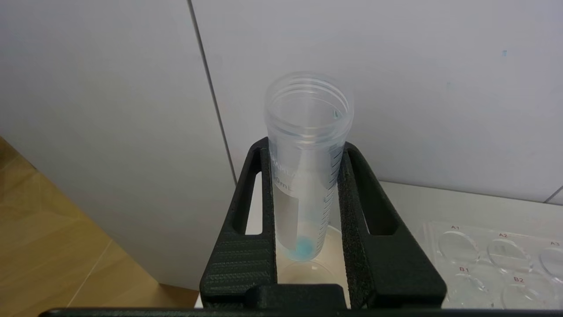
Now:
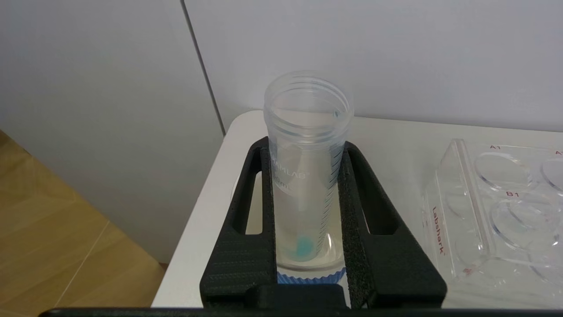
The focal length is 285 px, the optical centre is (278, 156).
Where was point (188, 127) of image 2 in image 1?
[203, 173]
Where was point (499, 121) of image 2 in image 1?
[469, 187]
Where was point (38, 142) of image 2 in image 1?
[61, 174]
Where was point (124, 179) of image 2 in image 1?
[136, 209]
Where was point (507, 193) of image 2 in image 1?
[460, 269]
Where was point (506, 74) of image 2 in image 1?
[472, 154]
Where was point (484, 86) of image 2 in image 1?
[455, 161]
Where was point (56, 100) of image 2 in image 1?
[86, 143]
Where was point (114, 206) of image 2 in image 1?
[123, 230]
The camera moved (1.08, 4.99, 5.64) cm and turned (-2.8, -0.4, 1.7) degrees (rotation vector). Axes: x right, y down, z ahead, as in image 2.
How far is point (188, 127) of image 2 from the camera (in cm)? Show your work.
Same point in image 1: (203, 173)
Lens distortion: small
Without the rotation = (203, 173) rotated by (2.8, 0.4, -1.7) degrees = (206, 161)
Shift in y = 161 - 127 = 34 px
Pixels from centre = 161 - 156 = 5 px
Depth = (focal length × move down - pixels from centre × move ahead) / shift = (285 × 4.99 - 5 × 5.64) / 34 = (1422.15 - 28.2) / 34 = 1393.95 / 34 = 41.0 cm
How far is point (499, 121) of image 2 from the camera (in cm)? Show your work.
Same point in image 1: (469, 187)
Lens distortion: small
Without the rotation = (469, 187) rotated by (2.8, 0.4, -1.7) degrees = (472, 167)
Shift in y = 167 - 121 = 46 px
Pixels from centre = 167 - 156 = 11 px
Depth = (focal length × move down - pixels from centre × move ahead) / shift = (285 × 4.99 - 11 × 5.64) / 46 = (1422.15 - 62.04) / 46 = 1360.11 / 46 = 29.6 cm
